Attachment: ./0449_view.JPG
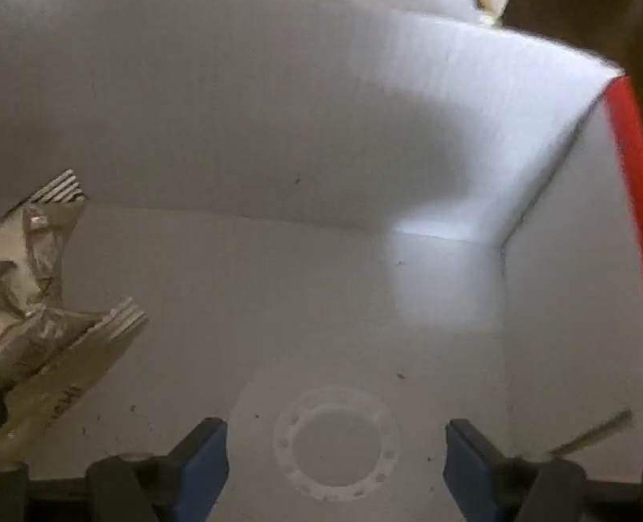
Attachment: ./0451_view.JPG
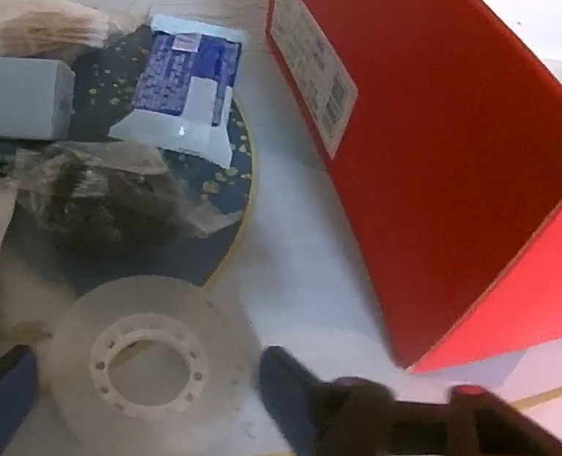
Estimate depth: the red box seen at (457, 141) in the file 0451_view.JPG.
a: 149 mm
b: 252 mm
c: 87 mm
a
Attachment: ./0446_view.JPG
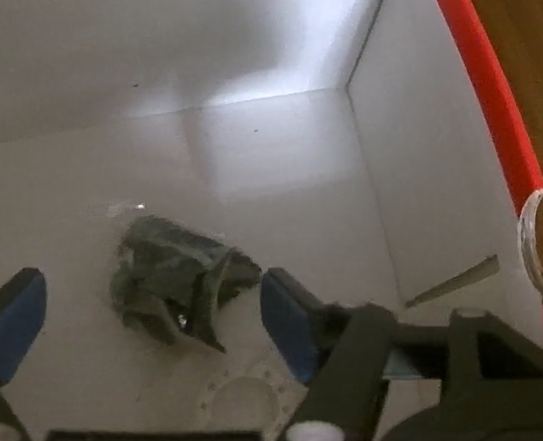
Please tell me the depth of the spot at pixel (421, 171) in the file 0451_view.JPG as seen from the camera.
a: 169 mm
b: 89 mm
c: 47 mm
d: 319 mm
a
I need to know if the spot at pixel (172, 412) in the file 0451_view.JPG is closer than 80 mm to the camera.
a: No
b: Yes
a
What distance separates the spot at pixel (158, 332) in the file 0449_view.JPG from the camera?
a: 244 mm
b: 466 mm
a
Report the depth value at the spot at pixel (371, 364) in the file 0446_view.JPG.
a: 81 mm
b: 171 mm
a
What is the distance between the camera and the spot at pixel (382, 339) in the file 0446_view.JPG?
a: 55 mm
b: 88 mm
b
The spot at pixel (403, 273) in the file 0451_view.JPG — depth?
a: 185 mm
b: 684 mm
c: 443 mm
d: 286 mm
a
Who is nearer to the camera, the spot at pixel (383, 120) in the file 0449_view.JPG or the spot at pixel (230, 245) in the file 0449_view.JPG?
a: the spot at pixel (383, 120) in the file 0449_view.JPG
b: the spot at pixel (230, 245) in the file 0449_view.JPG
a
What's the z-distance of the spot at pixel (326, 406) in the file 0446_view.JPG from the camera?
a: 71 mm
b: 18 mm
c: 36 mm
a
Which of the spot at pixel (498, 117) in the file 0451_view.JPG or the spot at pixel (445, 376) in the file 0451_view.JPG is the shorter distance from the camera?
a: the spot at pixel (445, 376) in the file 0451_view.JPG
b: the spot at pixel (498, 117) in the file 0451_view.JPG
b
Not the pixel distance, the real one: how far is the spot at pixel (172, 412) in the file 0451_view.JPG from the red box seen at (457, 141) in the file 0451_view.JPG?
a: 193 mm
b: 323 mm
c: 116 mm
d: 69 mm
c
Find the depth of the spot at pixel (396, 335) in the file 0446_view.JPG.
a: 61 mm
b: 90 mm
b
